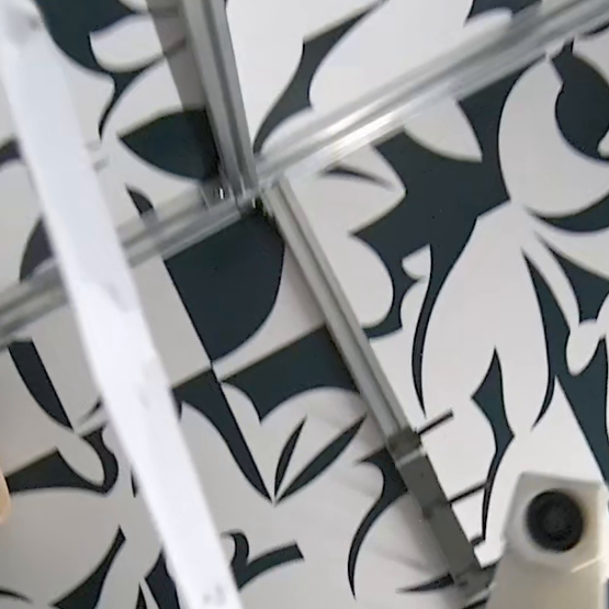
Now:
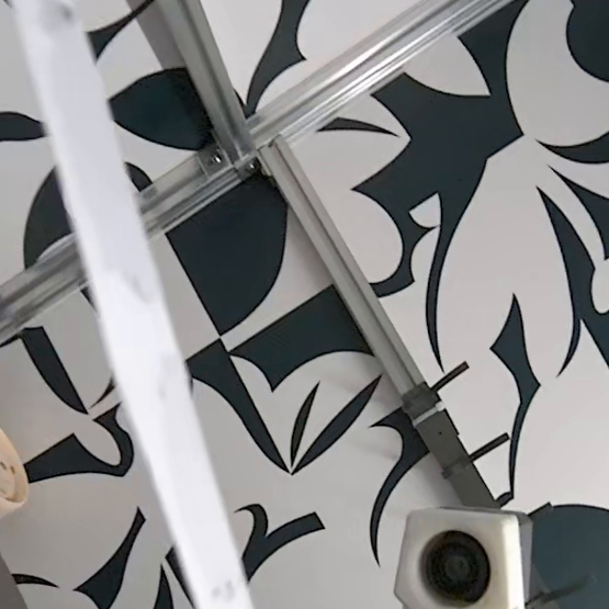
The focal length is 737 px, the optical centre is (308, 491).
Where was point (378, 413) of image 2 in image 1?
[361, 451]
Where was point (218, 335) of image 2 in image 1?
[210, 362]
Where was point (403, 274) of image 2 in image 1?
[392, 320]
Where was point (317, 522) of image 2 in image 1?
[297, 553]
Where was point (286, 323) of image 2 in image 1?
[278, 357]
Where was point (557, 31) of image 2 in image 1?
[547, 107]
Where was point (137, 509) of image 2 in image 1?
[118, 528]
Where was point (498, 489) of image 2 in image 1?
[472, 532]
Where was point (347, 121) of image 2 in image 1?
[347, 169]
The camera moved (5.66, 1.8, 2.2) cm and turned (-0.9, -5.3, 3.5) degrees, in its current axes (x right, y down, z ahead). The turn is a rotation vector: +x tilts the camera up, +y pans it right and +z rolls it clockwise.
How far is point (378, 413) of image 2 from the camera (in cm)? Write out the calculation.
Match in image 1: (361, 451)
Lens distortion: small
Without the rotation = (361, 451) rotated by (0.9, 5.3, -3.5) degrees = (427, 434)
Disparity in x = 427 - 378 = 49 px
Pixels from centre = 427 - 308 = 119 px
Depth = (focal length × move right - pixels from centre × move ahead) / disparity = (737 × 5.66 - 119 × 2.2) / 49 = (4171.42 - 261.8) / 49 = 3909.62 / 49 = 79.8 cm
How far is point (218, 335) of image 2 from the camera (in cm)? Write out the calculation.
Match in image 1: (210, 362)
Lens distortion: small, but non-square pixels can throw off triangulation
Estimated depth ≈ 81.7 cm
